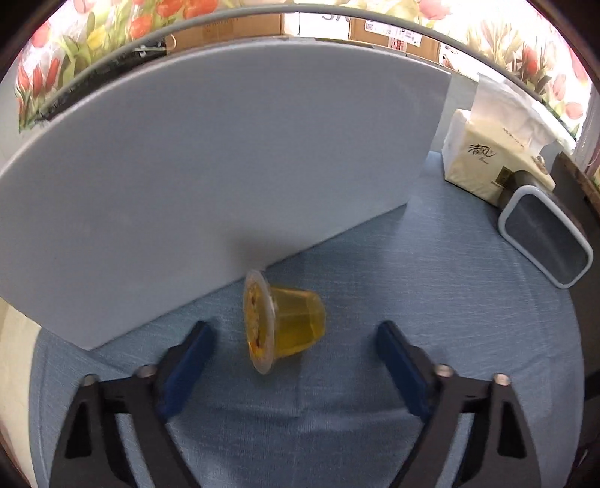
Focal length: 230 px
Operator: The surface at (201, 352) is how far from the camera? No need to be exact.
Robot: Roughly 9 centimetres.
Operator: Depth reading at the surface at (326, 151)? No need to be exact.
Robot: Approximately 10 centimetres.
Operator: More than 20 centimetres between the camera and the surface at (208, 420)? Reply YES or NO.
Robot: NO
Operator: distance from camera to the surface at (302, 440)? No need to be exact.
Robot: The camera is 9 centimetres from the surface at (302, 440).
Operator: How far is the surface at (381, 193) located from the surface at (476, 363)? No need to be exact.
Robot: It's about 13 centimetres.
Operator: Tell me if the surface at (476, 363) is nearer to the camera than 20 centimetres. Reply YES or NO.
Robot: YES
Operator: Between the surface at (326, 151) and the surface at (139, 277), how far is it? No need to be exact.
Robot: About 10 centimetres.
